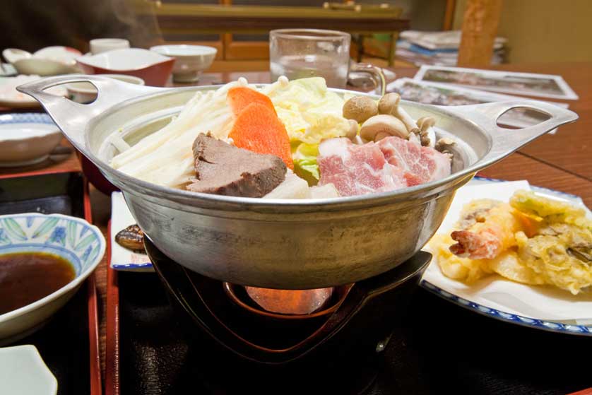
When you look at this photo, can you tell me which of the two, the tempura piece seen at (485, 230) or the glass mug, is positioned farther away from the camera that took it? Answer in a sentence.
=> The glass mug, it's more distant.
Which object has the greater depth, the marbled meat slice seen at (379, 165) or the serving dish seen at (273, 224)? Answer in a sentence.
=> The marbled meat slice is more distant.
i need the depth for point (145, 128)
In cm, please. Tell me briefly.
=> 33.5 centimetres from the camera.
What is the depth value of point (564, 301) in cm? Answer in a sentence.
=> The depth is 34.0 centimetres.
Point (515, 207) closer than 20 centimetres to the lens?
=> No.
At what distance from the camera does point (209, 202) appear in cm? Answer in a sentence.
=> I'd estimate 22.2 centimetres.
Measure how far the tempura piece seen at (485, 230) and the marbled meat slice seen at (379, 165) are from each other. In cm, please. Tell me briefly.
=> Around 9.8 centimetres, point to point.
